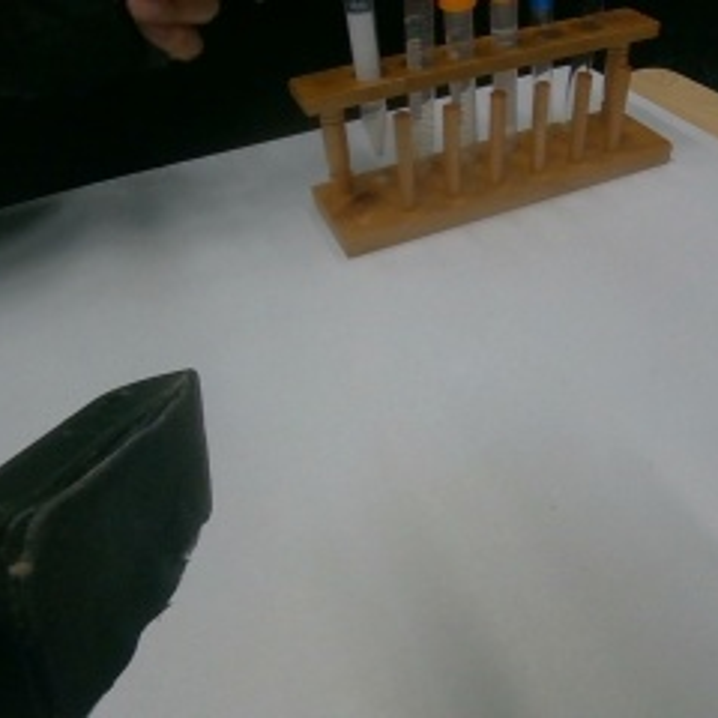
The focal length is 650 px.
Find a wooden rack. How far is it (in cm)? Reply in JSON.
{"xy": [384, 204], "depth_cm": 40.7}
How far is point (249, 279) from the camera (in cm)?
38.0
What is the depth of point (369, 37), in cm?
35.9
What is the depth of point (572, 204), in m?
0.425
